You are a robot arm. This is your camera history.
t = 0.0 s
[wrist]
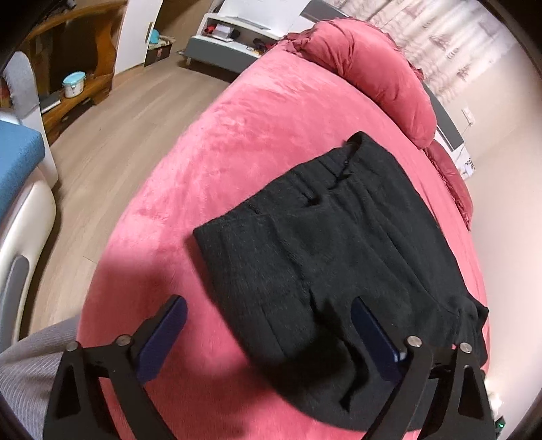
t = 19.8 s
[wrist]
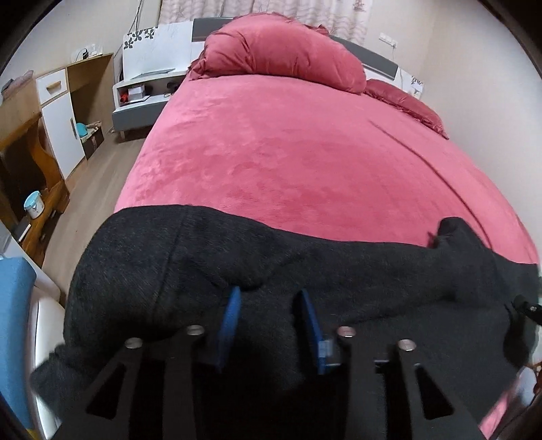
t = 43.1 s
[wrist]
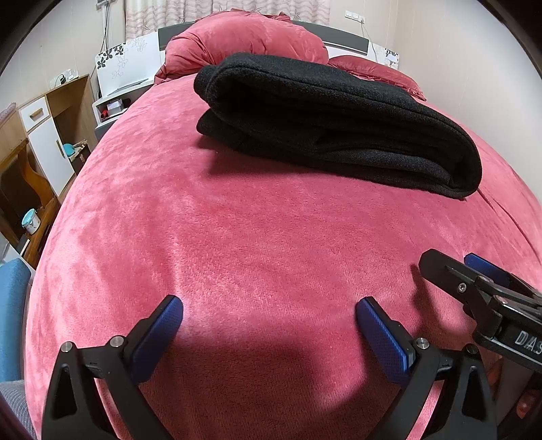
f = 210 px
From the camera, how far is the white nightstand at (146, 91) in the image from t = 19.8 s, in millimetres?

1062mm, roughly.

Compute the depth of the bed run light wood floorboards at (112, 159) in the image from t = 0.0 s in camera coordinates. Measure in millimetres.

The depth is 584mm.

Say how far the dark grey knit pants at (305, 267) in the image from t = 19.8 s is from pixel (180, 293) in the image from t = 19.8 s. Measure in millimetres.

Estimated: 70mm.

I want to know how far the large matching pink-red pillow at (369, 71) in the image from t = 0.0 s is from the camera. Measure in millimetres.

Maybe 595mm.

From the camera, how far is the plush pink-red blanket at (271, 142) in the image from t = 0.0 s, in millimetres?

I'd say 219mm.

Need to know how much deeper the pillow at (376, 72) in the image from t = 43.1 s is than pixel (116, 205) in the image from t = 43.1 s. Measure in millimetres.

That's about 710mm.

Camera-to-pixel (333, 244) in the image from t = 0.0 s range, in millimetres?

I'd say 161mm.

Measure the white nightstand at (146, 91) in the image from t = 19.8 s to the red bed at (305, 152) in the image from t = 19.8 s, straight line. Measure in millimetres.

Roughly 1553mm.

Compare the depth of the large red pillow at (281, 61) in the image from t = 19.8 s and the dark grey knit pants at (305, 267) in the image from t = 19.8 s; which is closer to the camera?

The dark grey knit pants is nearer.

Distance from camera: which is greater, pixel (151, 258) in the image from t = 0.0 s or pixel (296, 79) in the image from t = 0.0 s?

Pixel (296, 79) in the image from t = 0.0 s is further away.

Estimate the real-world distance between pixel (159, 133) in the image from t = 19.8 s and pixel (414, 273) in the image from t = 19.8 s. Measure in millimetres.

approx 392mm

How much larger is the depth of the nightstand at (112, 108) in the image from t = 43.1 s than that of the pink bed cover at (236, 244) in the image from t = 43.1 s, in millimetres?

The nightstand at (112, 108) in the image from t = 43.1 s is 841mm farther back.

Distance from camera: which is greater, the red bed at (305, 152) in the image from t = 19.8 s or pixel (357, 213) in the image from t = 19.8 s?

I think the red bed at (305, 152) in the image from t = 19.8 s.

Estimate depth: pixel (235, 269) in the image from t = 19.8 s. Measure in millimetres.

I'd estimate 104mm.

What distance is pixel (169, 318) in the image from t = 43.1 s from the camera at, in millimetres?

Roughly 97mm.

